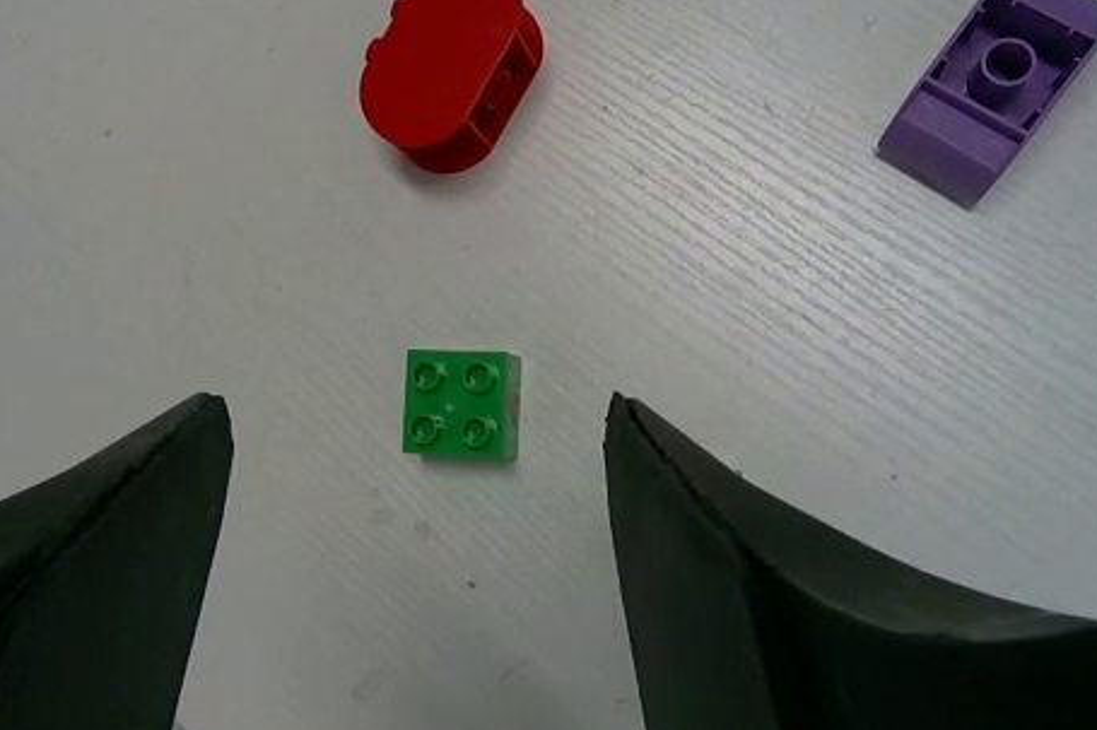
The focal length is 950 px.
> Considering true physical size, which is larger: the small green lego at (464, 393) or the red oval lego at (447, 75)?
the red oval lego
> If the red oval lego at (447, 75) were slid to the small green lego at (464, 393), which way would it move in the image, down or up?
down
